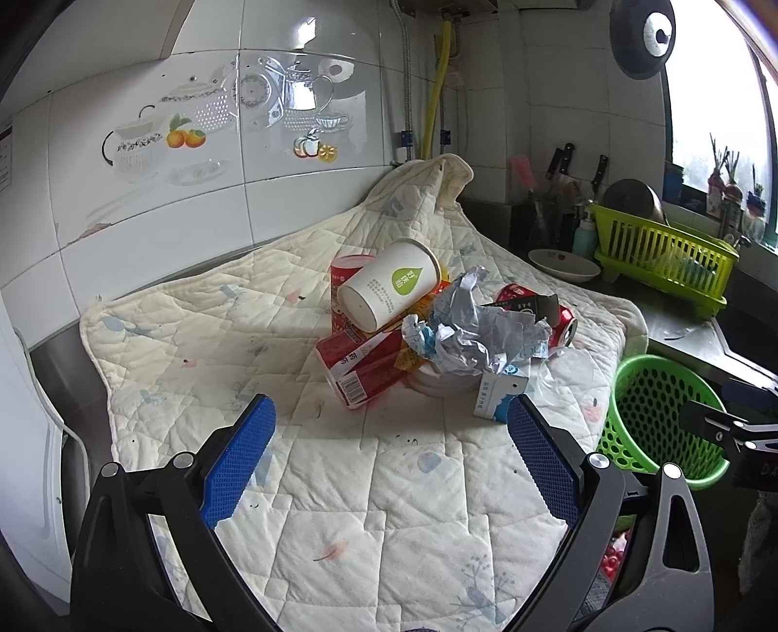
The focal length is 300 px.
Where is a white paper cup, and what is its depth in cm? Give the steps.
Location: (389, 287)
Opposite edges: (347, 318), (430, 251)
Span in the image = sqrt((430 - 347)^2 + (318 - 251)^2) = 107 px
Real span: about 10.3 cm
Depth = focal length * real span / span in the image = 300 * 10.3 / 107 = 28.9 cm
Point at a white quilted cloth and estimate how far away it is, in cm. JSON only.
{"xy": [291, 466], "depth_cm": 22.9}
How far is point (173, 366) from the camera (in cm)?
34.4
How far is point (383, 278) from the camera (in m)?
0.266
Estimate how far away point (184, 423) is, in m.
0.259
